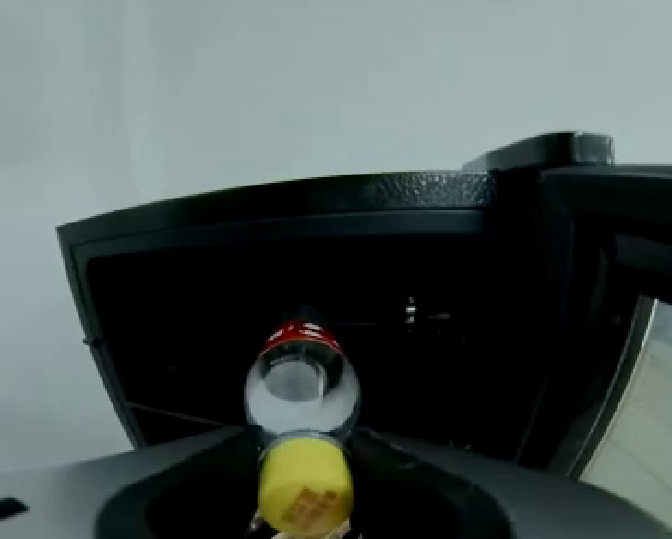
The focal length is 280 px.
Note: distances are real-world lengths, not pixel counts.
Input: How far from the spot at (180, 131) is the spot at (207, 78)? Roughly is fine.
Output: 12cm.
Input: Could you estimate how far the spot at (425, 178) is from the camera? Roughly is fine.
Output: 14cm.
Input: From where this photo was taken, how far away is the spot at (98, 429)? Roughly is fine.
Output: 44cm.
